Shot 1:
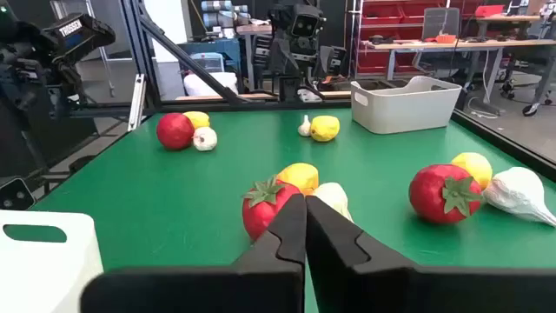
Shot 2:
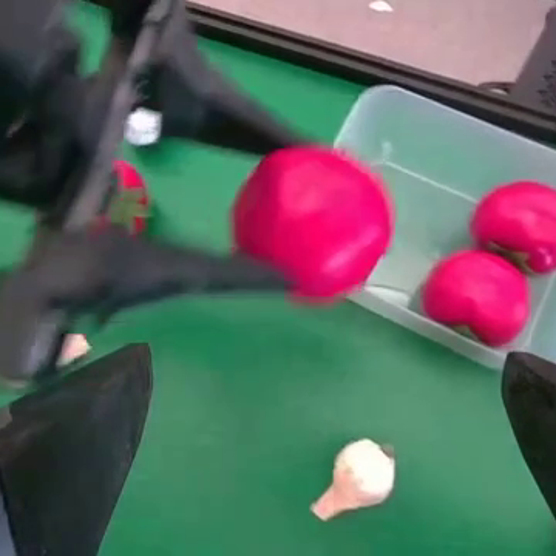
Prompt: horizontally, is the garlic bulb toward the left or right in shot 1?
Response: right

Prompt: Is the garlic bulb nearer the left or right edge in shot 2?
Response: right

